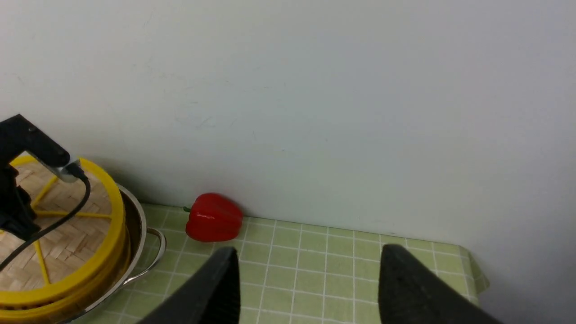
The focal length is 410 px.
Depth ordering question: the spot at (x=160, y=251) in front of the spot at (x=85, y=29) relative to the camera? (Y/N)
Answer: N
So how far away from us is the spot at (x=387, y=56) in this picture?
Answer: About 49.8 cm from the camera.
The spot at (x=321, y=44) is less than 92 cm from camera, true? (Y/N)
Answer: Y
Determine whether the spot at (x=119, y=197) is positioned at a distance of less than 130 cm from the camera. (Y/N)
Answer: Y
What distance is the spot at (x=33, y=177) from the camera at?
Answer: It's about 60.5 cm away.
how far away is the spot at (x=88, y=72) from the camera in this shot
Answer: Roughly 56.4 cm from the viewpoint.
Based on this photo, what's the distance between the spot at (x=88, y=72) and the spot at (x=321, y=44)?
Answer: About 32.4 cm, straight-line.
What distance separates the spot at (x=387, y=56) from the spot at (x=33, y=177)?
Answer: 53.2 cm or so.
